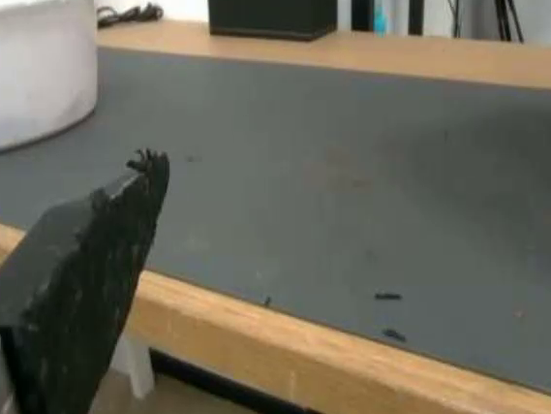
What's the depth of point x=505, y=354 in this frame in metres? Tell me briefly. Depth: 0.208 m.
distance from camera to point x=100, y=261 in metres? Tell me briefly. 0.101 m from the camera.
i need the depth for point x=498, y=306
Report lengths in metres. Tell me briefly. The depth is 0.234 m.
Which is closer to where the photo was taken from, point x=484, y=153 or point x=466, y=212? Tell me briefly. Point x=466, y=212 is closer.
I'd like the distance from the camera to point x=78, y=77. Report lengths in metres. Tell me briefly. Somewhere near 0.450 m.
Compute the norm of the vector from point x=484, y=153 to point x=78, y=77. Report lengths in metres. Tell me briefly. Best guess: 0.367 m.
Need depth of point x=338, y=154 from the camera. Report lengths in metres. Tell me briefly. About 0.397 m from the camera.
